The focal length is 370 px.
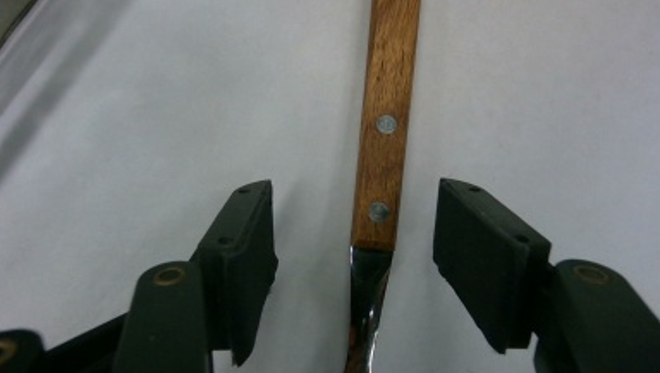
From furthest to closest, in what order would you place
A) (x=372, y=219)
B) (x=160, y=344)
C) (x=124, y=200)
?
(x=124, y=200)
(x=372, y=219)
(x=160, y=344)

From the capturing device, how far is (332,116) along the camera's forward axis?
0.407 ft

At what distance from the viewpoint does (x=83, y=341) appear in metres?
0.060

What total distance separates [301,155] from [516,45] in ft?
0.278

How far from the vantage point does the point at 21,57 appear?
0.120 m

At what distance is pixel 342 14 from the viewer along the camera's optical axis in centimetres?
12.9

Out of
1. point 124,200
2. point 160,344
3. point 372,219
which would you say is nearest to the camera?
point 160,344

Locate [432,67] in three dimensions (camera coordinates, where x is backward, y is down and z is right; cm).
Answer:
(-12.8, -4.1, 3.5)

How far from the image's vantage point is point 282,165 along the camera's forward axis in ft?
0.398

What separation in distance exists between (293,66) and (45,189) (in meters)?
0.089

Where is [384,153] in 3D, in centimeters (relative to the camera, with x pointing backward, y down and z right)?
(-9.5, -0.8, 1.4)

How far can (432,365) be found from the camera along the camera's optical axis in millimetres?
116

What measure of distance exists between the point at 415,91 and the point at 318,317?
0.263ft

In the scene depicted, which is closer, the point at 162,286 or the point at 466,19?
the point at 162,286

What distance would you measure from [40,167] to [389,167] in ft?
0.359

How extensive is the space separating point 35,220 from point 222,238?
0.083 meters

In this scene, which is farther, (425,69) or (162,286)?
(425,69)

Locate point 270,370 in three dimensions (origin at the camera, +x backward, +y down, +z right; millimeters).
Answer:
(-113, 56, -18)

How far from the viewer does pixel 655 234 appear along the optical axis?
12.5cm

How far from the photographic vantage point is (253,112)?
0.123 m

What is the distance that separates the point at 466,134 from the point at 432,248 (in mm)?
40

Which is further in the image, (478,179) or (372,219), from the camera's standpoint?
(478,179)

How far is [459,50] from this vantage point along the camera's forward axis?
129 millimetres
